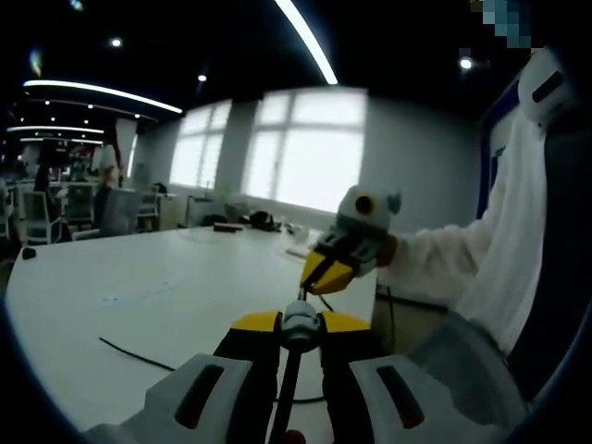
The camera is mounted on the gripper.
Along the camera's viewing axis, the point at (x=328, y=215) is 245.7 centimetres out.
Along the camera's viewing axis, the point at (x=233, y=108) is 288.8 centimetres out.
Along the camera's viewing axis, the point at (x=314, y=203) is 251.8 centimetres out.
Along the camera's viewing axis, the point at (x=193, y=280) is 58.2 centimetres out.
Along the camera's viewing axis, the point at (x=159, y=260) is 64.1 centimetres out.
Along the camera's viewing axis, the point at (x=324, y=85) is 229.4 centimetres out.
